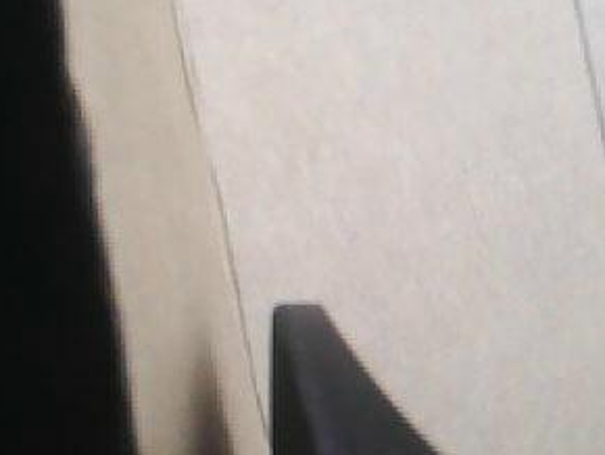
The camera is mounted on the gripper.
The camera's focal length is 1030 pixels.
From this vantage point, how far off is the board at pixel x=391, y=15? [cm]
23.3 cm.

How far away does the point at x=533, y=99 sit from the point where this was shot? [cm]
28.6 cm.

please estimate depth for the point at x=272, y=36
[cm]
19.9 cm.

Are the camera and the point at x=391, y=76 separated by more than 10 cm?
Yes.

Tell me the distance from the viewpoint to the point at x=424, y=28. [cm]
24.4 cm.

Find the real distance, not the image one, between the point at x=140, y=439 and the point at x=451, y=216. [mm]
166 mm.

